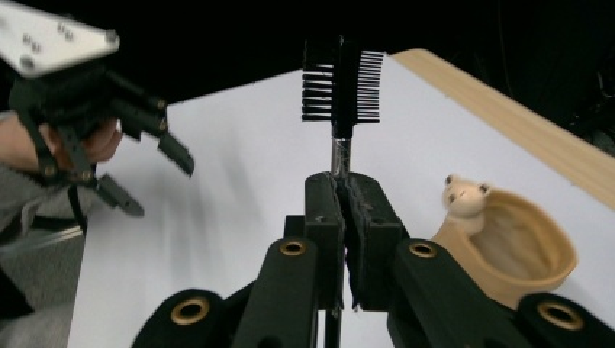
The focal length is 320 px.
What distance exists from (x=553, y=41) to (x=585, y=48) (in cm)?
9.4

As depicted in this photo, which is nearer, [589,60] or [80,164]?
[80,164]

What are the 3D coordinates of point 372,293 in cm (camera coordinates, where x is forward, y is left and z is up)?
(7.6, -1.6, -2.9)

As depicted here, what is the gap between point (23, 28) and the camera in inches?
8.21

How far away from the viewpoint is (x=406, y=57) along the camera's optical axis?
599 millimetres

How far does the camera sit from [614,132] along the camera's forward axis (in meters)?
1.25

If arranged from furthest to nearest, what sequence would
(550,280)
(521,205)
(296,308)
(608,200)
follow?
(608,200) > (521,205) > (550,280) > (296,308)

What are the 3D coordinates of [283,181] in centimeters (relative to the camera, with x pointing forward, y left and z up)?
(37.6, 2.8, -1.0)

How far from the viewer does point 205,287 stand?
0.29m

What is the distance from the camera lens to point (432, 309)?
0.05 m

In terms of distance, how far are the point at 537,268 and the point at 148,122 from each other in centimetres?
33.0

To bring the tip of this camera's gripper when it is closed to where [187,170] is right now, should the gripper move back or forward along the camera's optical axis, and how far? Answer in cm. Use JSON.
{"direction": "forward", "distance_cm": 16.9}

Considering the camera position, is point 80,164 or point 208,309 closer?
point 208,309

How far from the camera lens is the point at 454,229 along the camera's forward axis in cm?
21.9

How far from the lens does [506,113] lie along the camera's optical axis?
45.0 centimetres

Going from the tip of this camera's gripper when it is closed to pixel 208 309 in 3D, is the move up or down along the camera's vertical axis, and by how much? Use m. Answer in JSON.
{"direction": "down", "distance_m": 0.017}

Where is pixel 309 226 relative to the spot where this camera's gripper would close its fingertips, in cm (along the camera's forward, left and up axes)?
(-3.6, 0.8, -0.6)

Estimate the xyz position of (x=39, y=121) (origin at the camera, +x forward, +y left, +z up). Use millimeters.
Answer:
(239, 204, 40)

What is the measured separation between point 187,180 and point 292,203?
0.15 metres

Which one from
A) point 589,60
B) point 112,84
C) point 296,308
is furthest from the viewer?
point 589,60

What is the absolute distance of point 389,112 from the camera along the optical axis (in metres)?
0.45

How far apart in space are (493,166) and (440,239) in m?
0.17

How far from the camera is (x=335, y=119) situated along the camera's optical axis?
0.10 m

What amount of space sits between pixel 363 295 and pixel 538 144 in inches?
17.16

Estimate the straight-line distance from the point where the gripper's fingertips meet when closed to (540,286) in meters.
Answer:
0.16

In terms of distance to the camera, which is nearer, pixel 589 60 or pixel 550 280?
pixel 550 280

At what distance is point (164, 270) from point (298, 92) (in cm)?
33.3
